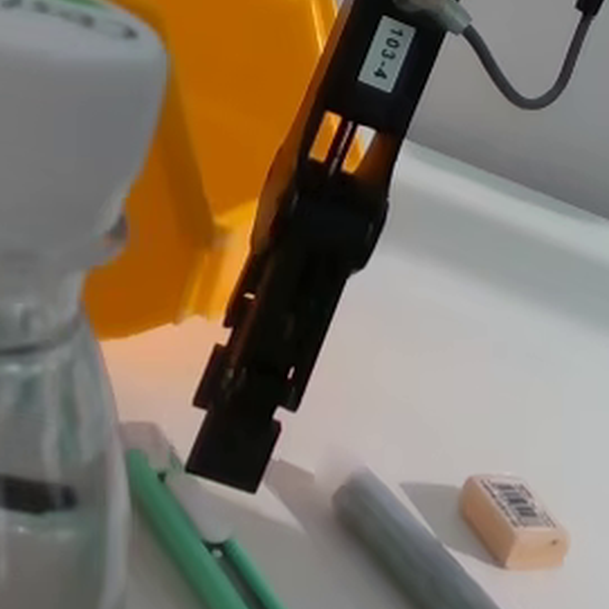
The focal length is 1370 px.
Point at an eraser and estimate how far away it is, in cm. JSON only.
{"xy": [511, 522], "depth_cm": 41.0}
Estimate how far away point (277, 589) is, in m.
0.361
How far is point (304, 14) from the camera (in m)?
0.532
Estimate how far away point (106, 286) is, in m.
0.432
